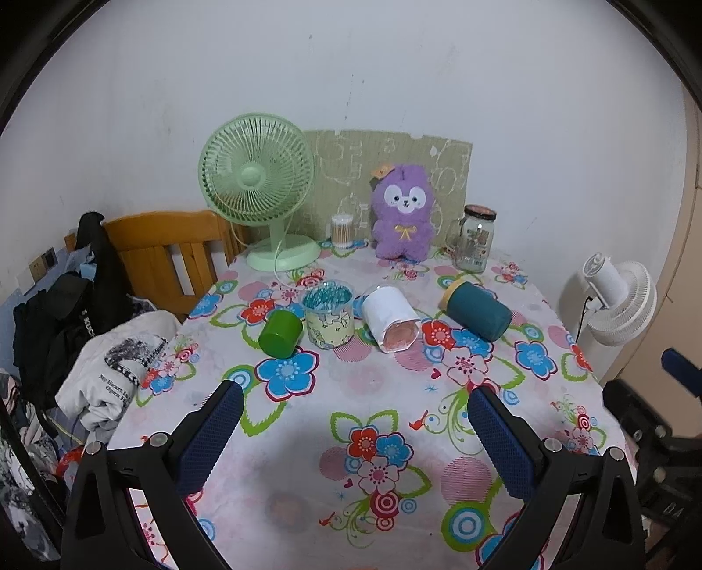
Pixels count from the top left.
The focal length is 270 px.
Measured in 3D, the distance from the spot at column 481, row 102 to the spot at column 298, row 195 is fifty centimetres.
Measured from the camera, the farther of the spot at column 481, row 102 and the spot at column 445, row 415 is the spot at column 481, row 102.
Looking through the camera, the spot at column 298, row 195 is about forty-six centimetres away.
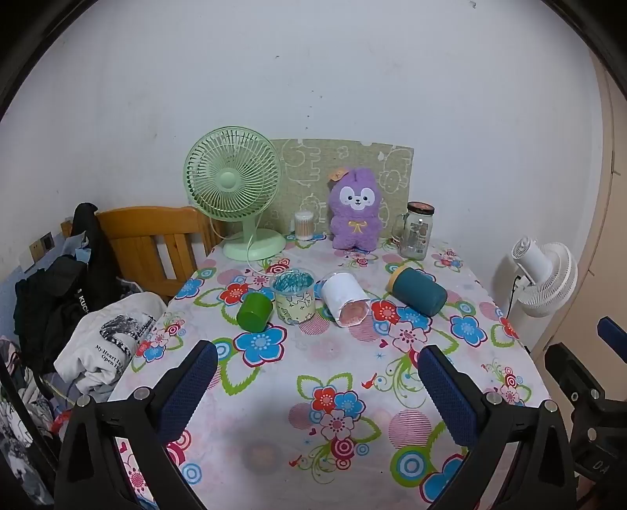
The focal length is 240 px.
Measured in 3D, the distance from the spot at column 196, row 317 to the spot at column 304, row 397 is twenty-five centimetres.
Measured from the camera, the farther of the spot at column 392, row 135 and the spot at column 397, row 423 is the spot at column 392, row 135.
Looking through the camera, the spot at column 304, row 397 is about twenty-nine centimetres away.
